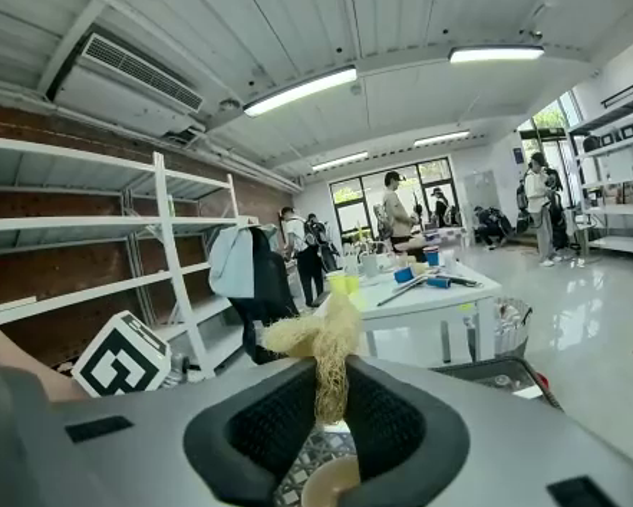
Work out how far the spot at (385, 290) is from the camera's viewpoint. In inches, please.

30.6 inches.

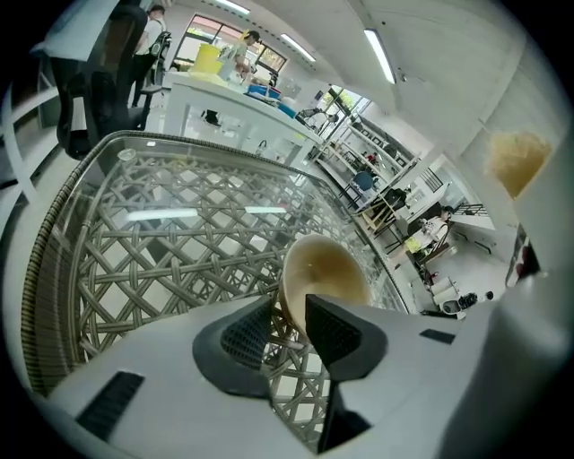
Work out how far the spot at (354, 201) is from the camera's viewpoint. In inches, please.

112.3 inches.

